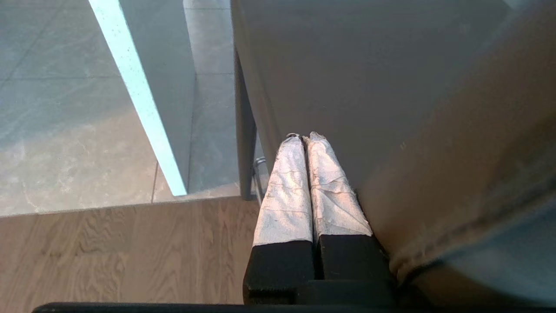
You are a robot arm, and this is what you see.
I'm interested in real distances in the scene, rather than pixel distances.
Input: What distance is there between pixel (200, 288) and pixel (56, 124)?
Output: Around 786 mm.
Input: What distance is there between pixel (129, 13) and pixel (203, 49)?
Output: Around 965 mm.
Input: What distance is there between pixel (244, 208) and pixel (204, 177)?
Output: Around 171 mm.
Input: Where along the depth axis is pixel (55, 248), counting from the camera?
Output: Around 726 mm.
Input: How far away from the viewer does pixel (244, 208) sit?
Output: Around 849 mm.
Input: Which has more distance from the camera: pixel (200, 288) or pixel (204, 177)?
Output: Pixel (204, 177).
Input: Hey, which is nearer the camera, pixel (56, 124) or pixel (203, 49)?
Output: Pixel (56, 124).
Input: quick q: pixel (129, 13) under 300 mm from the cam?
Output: No.
